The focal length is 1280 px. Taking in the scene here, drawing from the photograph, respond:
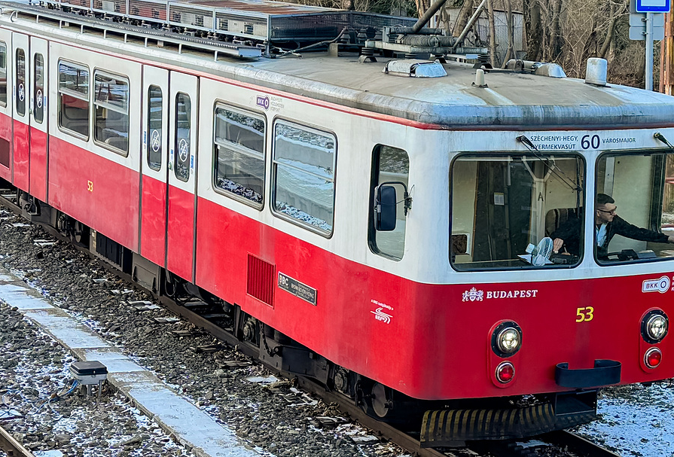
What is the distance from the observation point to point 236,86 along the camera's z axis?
10449 mm

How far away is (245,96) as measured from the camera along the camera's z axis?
1031 cm

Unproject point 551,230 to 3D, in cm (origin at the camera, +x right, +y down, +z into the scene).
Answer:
(142, 1, 854)

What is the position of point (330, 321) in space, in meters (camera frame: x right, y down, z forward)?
(-0.05, 0.66, 9.20)

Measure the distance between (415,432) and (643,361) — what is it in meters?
1.74

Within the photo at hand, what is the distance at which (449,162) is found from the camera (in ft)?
26.8

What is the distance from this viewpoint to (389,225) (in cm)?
834

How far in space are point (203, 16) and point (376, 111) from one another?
387cm

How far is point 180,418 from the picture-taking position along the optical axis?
32.7 ft

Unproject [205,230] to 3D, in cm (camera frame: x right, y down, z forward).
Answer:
(-114, 1, 1112)

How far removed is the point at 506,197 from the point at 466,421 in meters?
1.68

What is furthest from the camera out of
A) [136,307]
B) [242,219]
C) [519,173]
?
[136,307]

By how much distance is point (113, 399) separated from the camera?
410 inches

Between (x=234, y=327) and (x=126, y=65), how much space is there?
2.91 meters

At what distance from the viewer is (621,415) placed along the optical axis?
10.7 metres

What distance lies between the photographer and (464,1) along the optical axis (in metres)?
25.2

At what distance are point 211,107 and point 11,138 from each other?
21.1 ft

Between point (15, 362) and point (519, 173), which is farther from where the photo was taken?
point (15, 362)

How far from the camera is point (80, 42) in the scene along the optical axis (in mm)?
13779

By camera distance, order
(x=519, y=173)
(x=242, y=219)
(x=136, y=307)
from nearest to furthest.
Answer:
1. (x=519, y=173)
2. (x=242, y=219)
3. (x=136, y=307)

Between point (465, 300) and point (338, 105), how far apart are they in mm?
1688

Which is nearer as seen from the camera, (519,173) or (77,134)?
(519,173)
